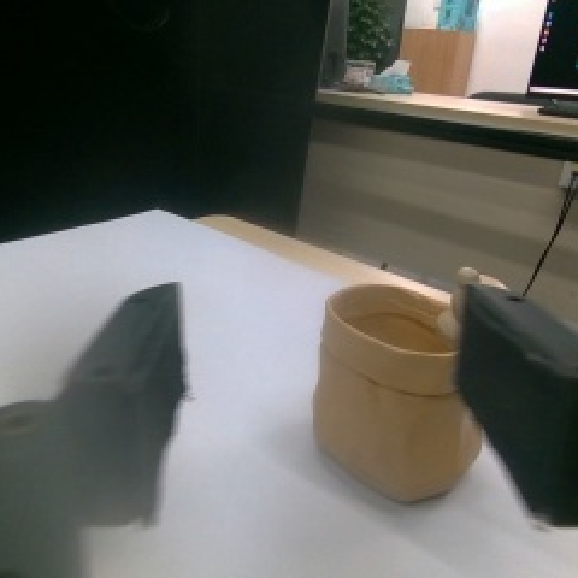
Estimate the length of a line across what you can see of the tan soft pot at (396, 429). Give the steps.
Physical size ≈ 10.4 cm
Edge pixels: (355, 288), (417, 499)
Size in pixels = √((417 − 355)² + (499 − 288)²) = 220 px
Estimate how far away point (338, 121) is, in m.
1.687
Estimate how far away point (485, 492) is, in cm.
25.0
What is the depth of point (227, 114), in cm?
136.1
